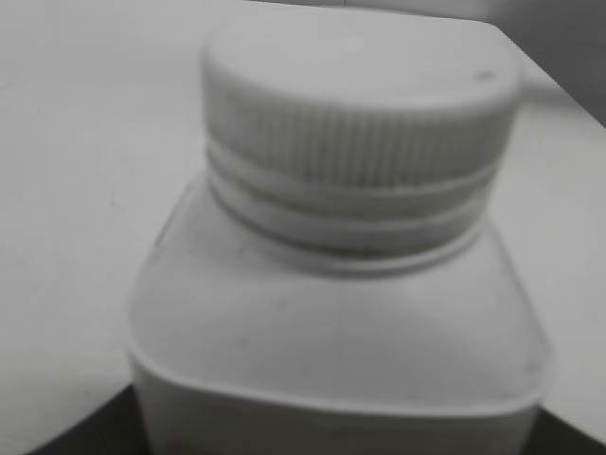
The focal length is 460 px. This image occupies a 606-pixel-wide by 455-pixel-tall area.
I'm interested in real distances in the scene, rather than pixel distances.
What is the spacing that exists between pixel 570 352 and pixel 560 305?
1.01 inches

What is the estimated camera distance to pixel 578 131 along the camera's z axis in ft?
1.156

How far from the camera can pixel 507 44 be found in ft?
1.642

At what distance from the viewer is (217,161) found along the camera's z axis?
0.275 meters

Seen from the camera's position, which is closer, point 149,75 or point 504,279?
point 504,279

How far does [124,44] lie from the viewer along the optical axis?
426 mm

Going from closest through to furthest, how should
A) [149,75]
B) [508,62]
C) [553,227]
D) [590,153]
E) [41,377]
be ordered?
[41,377]
[553,227]
[590,153]
[149,75]
[508,62]

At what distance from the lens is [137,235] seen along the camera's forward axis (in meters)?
0.217

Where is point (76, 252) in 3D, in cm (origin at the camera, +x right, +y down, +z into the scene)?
(-9.9, 1.8, 20.5)

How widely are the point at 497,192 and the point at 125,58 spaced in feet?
1.034

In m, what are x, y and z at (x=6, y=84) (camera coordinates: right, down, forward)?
(-0.212, -0.091, 0.336)

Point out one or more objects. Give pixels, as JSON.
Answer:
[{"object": "yili changqing bottle", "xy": [331, 332]}, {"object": "cap", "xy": [360, 105]}]

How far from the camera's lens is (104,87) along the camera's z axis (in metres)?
0.347

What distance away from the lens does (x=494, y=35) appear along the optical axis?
521mm

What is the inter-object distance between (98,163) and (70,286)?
0.096m

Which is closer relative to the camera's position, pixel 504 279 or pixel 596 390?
pixel 596 390

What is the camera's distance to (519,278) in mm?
215

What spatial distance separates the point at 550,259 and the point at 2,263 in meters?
0.247
